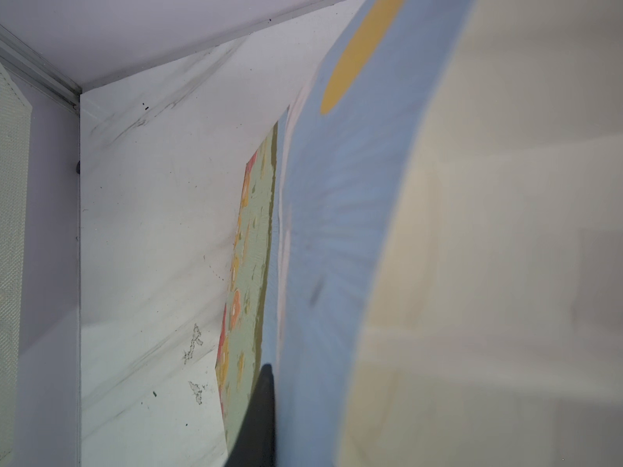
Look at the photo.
<question>Estimate depth: the surface at 88,349. Give it in centimetres.</question>
<answer>It's roughly 33.9 cm from the lens.</answer>
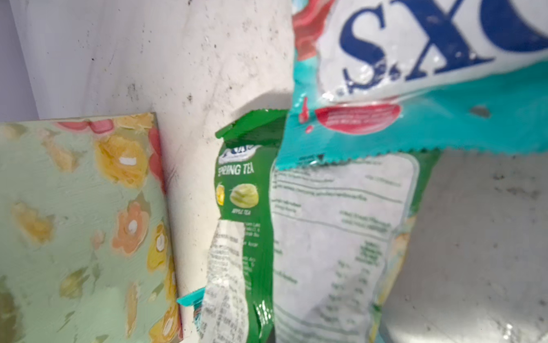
<question>Estimate depth: the surface at 253,27. Give it in centimetres.</question>
<answer>It's roughly 15.9 cm from the lens.</answer>
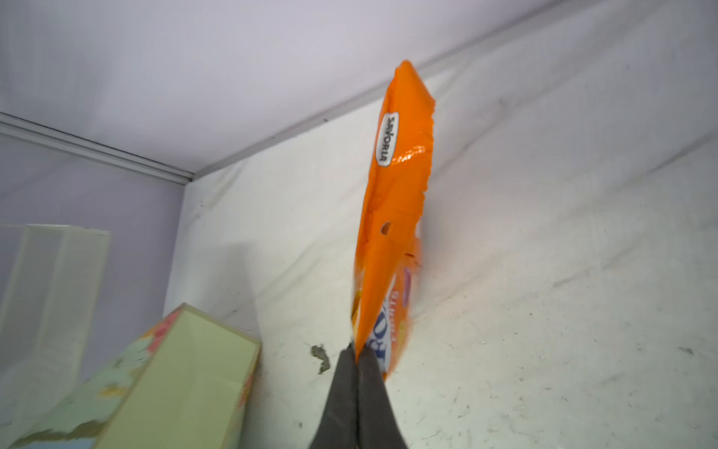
<question>Estimate depth: the surface at 509,148. Give it in centimetres.</question>
<answer>It's roughly 20.0 cm from the lens.</answer>
